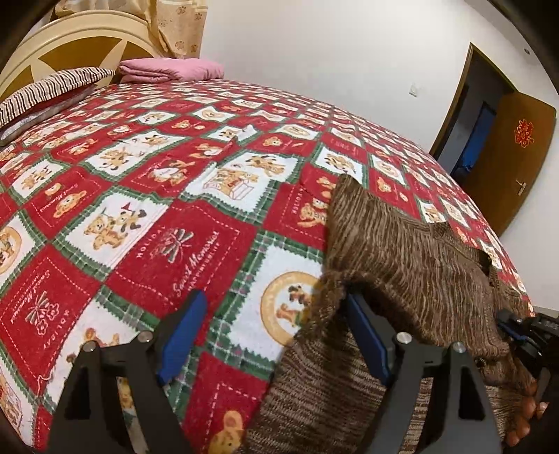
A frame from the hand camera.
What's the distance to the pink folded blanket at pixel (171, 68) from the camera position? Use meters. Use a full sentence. The pink folded blanket at pixel (171, 68) has a depth from the camera of 0.680 m.
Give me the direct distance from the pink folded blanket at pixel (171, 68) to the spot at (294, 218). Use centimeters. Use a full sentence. The spot at (294, 218) lies at a distance from the pink folded blanket at pixel (171, 68) of about 104.9 cm.
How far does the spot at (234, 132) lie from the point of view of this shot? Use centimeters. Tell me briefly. The spot at (234, 132) sits 29.7 cm from the camera.
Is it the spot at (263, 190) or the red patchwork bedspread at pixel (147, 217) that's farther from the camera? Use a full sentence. Of the spot at (263, 190) and the red patchwork bedspread at pixel (147, 217), the more remote from the camera is the spot at (263, 190).
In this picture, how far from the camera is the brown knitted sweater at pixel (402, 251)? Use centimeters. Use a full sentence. In camera coordinates, the brown knitted sweater at pixel (402, 251) has a depth of 16.0 cm.
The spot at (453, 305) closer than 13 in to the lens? Yes
